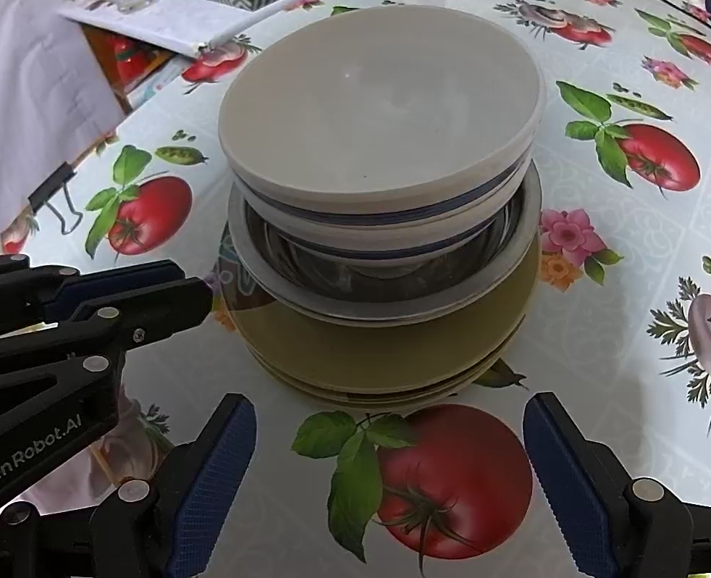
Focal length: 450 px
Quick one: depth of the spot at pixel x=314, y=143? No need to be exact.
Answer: 142 millimetres.
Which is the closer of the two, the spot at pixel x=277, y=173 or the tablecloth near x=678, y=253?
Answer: The spot at pixel x=277, y=173 is nearer.
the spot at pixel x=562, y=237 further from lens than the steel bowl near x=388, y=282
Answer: Yes
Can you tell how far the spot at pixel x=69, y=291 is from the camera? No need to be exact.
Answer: Around 132 millimetres.
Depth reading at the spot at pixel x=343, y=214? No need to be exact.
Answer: Roughly 118 millimetres.
